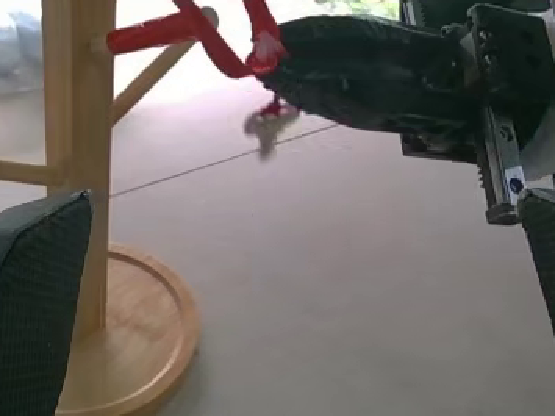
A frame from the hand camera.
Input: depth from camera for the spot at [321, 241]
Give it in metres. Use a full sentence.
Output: Looking through the camera, the spot at [321, 241] is about 0.426 metres away.
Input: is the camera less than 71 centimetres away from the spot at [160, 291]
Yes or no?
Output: yes
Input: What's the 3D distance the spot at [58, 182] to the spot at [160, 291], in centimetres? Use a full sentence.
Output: distance from the spot at [58, 182] to the spot at [160, 291] is roughly 11.8 centimetres
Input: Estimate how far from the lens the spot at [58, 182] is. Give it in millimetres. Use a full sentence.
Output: The spot at [58, 182] appears at a camera distance of 246 millimetres.
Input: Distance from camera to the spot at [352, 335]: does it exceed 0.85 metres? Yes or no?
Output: no
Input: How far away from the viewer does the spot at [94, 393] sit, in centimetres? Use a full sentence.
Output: The estimated depth of the spot at [94, 393] from the camera is 28.4 centimetres.
